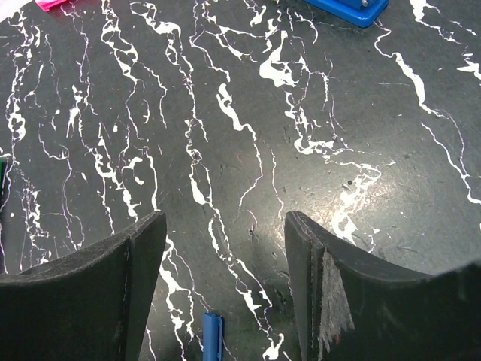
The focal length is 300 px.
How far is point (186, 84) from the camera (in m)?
0.292
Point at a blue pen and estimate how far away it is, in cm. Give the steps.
Pixel: (213, 321)
Edge pixels: (203, 336), (222, 336)
Apparent size = 222 - 203 = 19 px
Physical size ≈ 1.5 cm
Depth = focal length · physical size / apparent size = 300 · 1.5 / 19 = 23.7 cm
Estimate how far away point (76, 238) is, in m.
0.292
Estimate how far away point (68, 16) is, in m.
0.369
